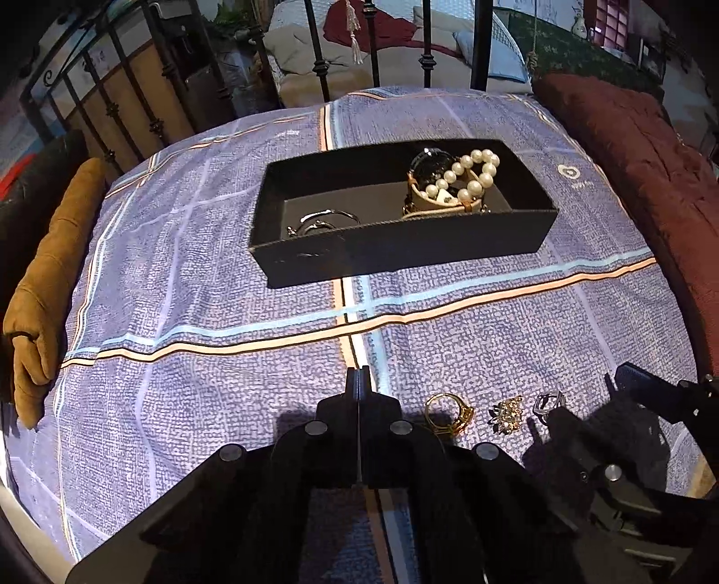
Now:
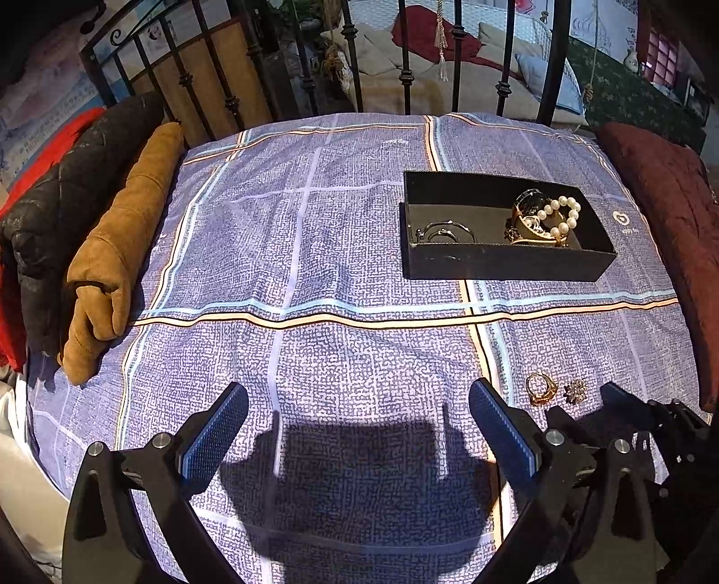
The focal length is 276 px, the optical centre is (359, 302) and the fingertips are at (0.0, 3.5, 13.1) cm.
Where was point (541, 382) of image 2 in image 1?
[450, 406]
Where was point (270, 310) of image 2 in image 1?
[144, 343]
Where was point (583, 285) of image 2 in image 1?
[518, 260]
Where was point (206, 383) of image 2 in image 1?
[103, 420]
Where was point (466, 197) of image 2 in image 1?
[349, 177]
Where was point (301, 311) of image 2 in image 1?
[164, 341]
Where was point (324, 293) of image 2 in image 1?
[181, 319]
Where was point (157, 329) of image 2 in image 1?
[73, 370]
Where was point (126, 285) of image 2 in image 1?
[48, 331]
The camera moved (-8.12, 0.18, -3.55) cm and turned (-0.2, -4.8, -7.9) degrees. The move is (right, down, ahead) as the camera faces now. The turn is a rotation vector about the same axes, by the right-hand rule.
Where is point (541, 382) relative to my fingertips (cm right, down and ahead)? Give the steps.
Same point in image 1: (450, 406)
Lens distortion: too large to triangulate
Depth ≈ 16.0 cm
Right of the camera ≈ 13.0 cm
Down from the camera ≈ 5.7 cm
Offset = (right, down, depth) − fingertips = (13.0, 5.7, 16.0) − (0.0, 3.5, 13.1) = (13.0, 2.2, 2.9) cm
Between the fingers? no
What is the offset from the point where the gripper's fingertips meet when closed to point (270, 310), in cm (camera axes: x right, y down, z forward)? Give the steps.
Same point in image 1: (144, 343)
Lens distortion: too large to triangulate
Depth ≈ 20.8 cm
Right of the camera ≈ -6.9 cm
Down from the camera ≈ 0.6 cm
Offset = (right, down, depth) − fingertips = (-6.9, 0.6, 20.8) − (0.0, 3.5, 13.1) = (-6.9, -2.9, 7.7) cm
Between the fingers? no
